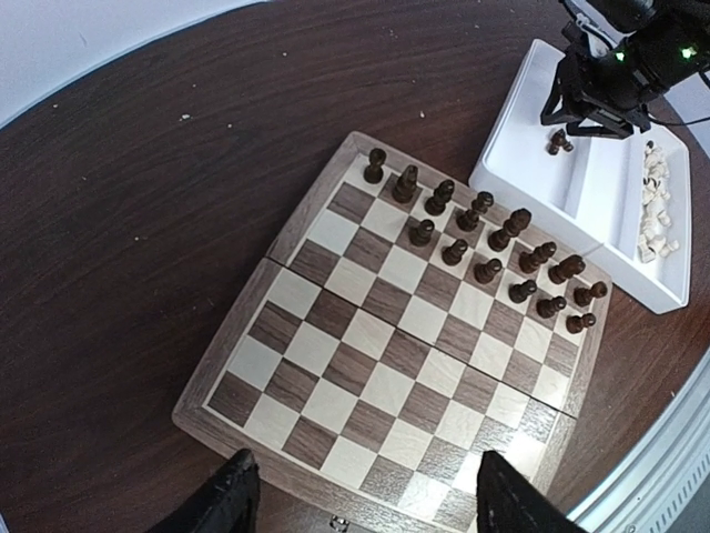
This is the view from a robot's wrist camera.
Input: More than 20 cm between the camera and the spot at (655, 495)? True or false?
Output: True.
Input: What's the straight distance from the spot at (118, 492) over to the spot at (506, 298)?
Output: 36.4 cm.
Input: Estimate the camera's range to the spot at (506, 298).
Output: 28.9 cm.
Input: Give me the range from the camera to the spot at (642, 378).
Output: 30.8 cm.
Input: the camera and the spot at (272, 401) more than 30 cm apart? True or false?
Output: False.
